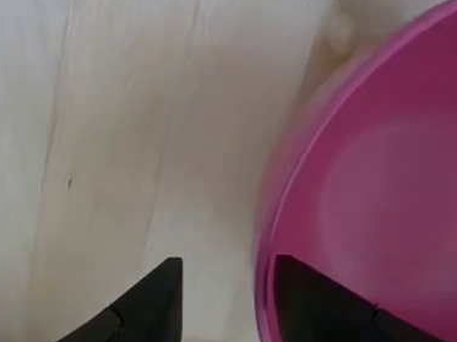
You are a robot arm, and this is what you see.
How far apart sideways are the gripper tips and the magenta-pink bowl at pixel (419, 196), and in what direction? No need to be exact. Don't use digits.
right: eighty-five millimetres
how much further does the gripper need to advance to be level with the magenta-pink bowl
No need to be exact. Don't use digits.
fifty-seven millimetres
